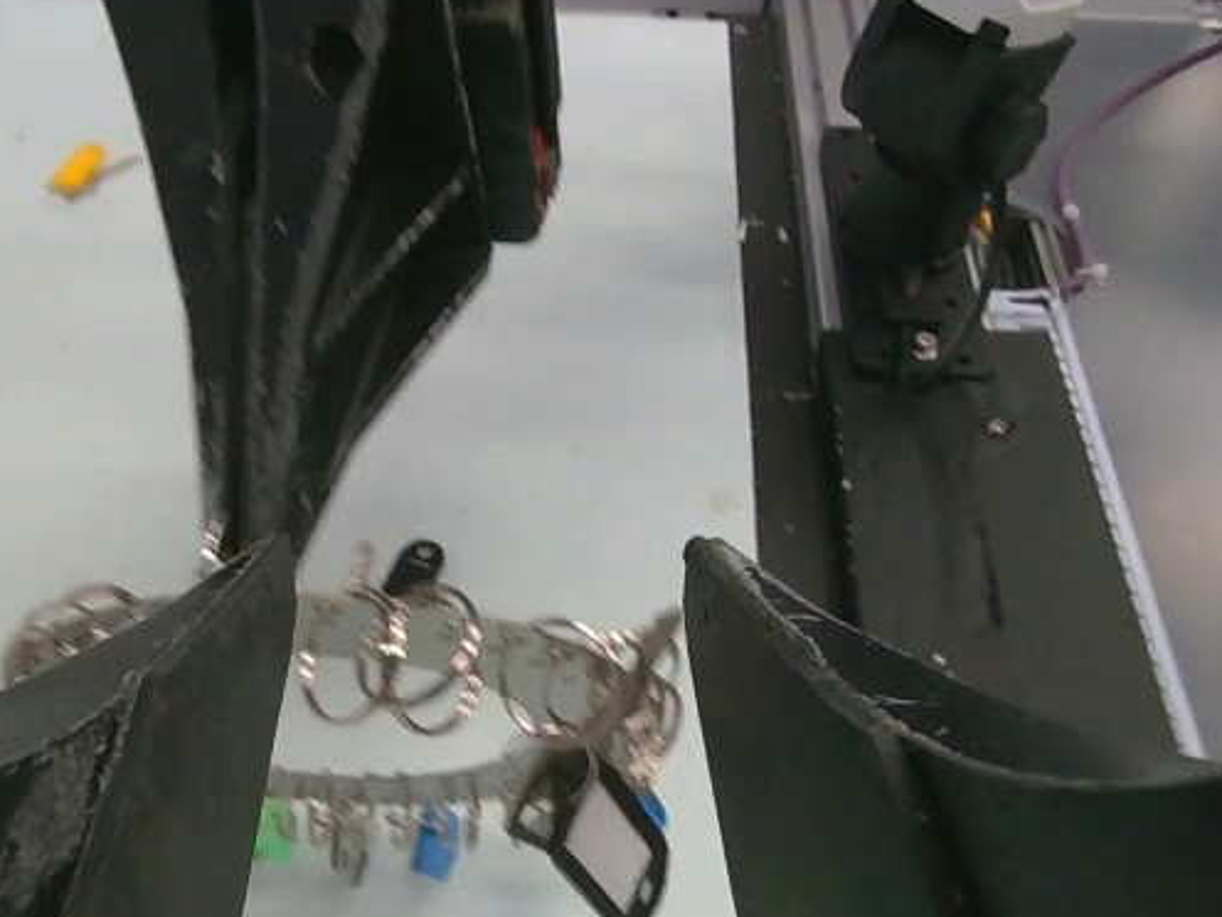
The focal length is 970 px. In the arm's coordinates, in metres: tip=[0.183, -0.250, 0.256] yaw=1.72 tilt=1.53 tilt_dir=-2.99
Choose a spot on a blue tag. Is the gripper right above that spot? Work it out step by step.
Blue tag: at (434, 854)
Spot straight below the gripper: (508, 909)
Error right in the image ≈ -0.027 m
Error up in the image ≈ 0.018 m
Image right, in the arm's axes = (cos(yaw), sin(yaw)) = (cos(1.72), sin(1.72)) = (-0.149, 0.989)
Image up, in the arm's axes = (-sin(yaw), cos(yaw)) = (-0.989, -0.149)
Move = error right × image right + error up × image up = -0.027 × (-0.149, 0.989) + 0.018 × (-0.989, -0.149) = (-0.014, -0.029) m
Goal = tip + move = (0.183, -0.250) + (-0.014, -0.029) = (0.169, -0.279) m
Distance to move = √((-0.014)² + (-0.029)²) = 0.032 m
Lined up (within 0.02 m)? 0.032 ≥ 0.02, so no
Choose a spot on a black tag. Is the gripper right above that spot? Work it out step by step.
Black tag: at (420, 563)
Spot straight below the gripper: (508, 909)
Error right in the image ≈ -0.037 m
Error up in the image ≈ 0.142 m
Image right, in the arm's axes = (cos(yaw), sin(yaw)) = (cos(1.72), sin(1.72)) = (-0.149, 0.989)
Image up, in the arm's axes = (-sin(yaw), cos(yaw)) = (-0.989, -0.149)
Move = error right × image right + error up × image up = -0.037 × (-0.149, 0.989) + 0.142 × (-0.989, -0.149) = (-0.135, -0.058) m
Goal = tip + move = (0.183, -0.250) + (-0.135, -0.058) = (0.048, -0.308) m
Distance to move = √((-0.135)² + (-0.058)²) = 0.147 m
Lined up (within 0.02 m)? 0.147 ≥ 0.02, so no
